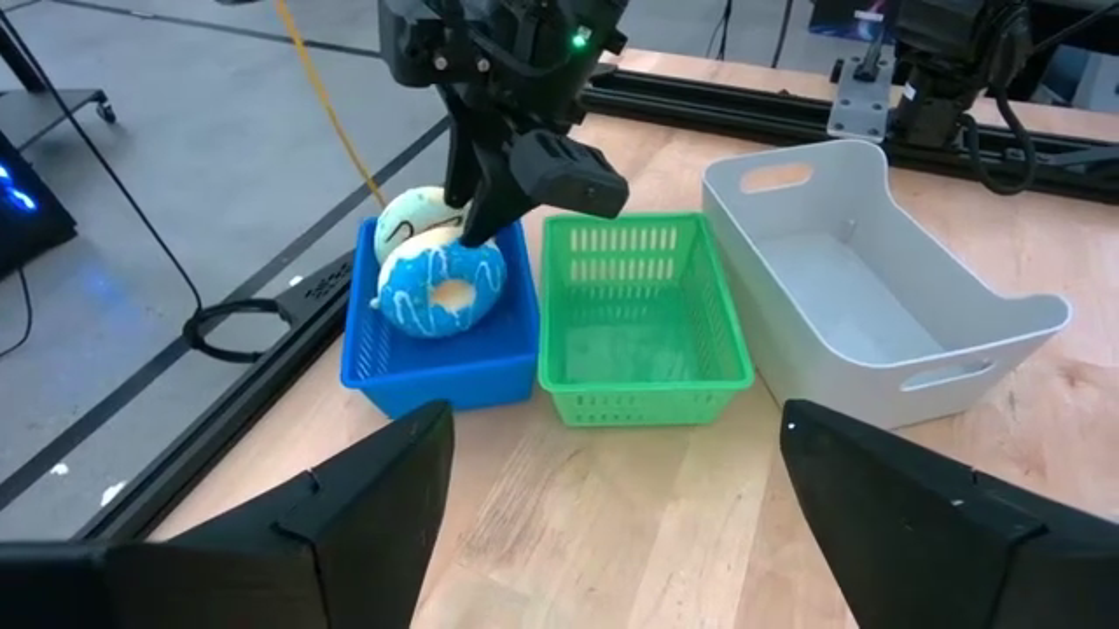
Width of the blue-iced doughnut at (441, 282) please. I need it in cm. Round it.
7cm
